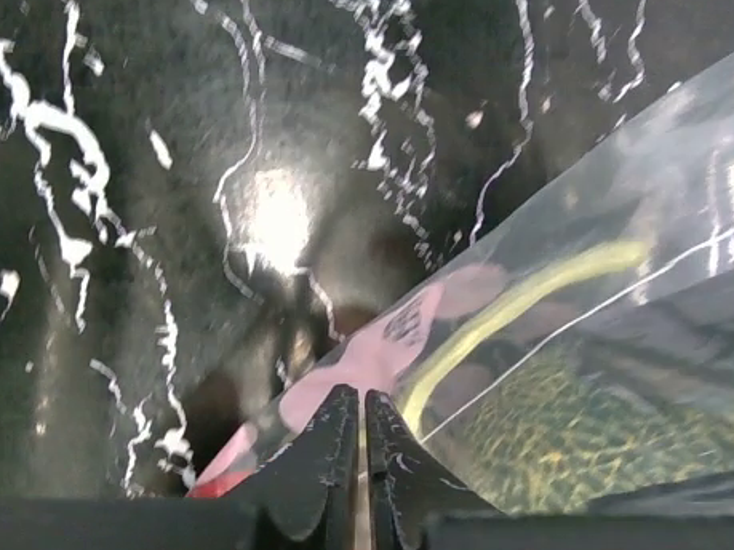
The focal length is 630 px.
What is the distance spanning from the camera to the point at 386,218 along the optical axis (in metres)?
0.212

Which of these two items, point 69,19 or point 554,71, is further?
point 554,71

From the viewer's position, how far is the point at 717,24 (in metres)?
0.235

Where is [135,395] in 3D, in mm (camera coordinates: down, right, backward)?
(39, -75, -200)

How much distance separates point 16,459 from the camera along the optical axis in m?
0.192

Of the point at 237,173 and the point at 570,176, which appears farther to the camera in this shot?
the point at 570,176

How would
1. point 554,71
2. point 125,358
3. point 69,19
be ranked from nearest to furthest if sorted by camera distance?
point 69,19 < point 125,358 < point 554,71

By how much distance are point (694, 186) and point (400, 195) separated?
12.6 cm

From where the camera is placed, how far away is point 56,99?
0.178 meters

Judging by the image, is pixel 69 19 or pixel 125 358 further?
pixel 125 358

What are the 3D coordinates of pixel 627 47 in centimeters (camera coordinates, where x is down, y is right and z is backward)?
(-8.1, 9.3, -22.6)

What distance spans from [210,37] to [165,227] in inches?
2.25

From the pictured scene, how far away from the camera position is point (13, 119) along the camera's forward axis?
17.6cm

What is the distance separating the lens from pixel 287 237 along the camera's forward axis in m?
0.204

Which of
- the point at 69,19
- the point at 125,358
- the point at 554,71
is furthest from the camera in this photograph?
the point at 554,71

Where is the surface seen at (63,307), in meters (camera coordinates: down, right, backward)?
(0.010, -0.092, -0.189)

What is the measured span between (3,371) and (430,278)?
0.139 m

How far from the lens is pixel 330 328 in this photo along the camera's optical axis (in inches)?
8.43

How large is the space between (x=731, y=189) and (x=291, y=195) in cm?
17.8

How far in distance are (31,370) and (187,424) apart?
5.1 cm

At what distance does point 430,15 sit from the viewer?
20.4 centimetres

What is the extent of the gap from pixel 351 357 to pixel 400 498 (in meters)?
0.137

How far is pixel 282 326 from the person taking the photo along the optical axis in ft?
0.687
